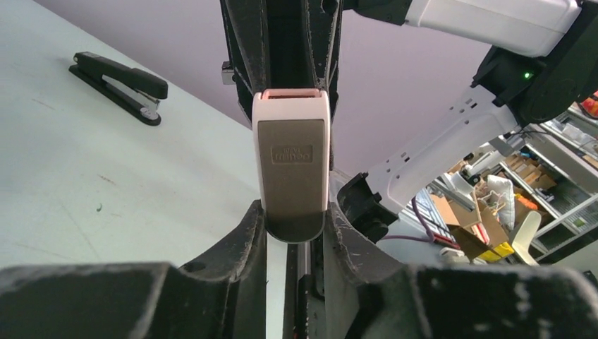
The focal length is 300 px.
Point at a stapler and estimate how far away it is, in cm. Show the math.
Location: (127, 85)
Edge pixels: (73, 65), (159, 103)
Size in pixels = √((159 - 73)² + (103 - 65)²) = 94 px
Real size ≈ 14.1 cm
Depth = focal length · real size / size in pixels = 300 · 14.1 / 94 = 45.0 cm
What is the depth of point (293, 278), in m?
0.449
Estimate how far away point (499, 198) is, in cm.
297.9
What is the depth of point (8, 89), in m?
0.379
